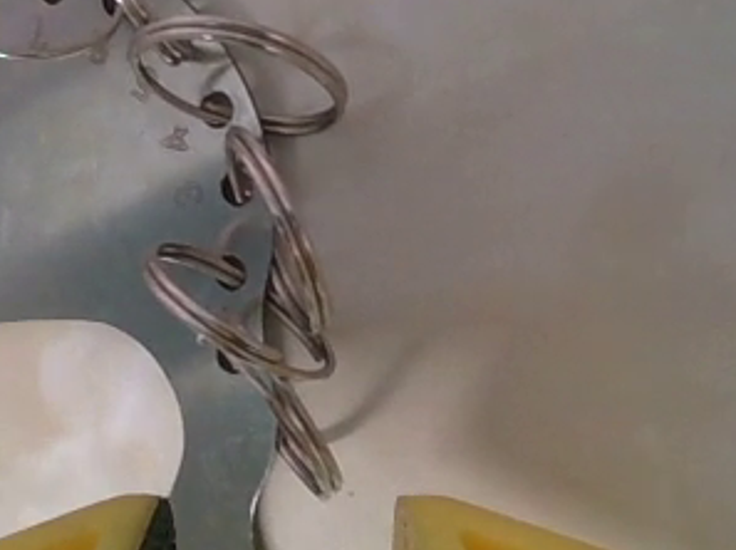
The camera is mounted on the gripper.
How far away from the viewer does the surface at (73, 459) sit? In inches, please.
5.0 inches
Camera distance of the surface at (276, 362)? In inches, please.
4.5 inches
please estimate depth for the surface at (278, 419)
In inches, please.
4.5 inches
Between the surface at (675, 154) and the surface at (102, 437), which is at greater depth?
the surface at (102, 437)
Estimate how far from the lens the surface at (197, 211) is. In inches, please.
4.5 inches
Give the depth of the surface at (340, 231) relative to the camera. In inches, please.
4.2 inches
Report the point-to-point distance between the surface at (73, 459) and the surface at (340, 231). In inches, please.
2.0 inches
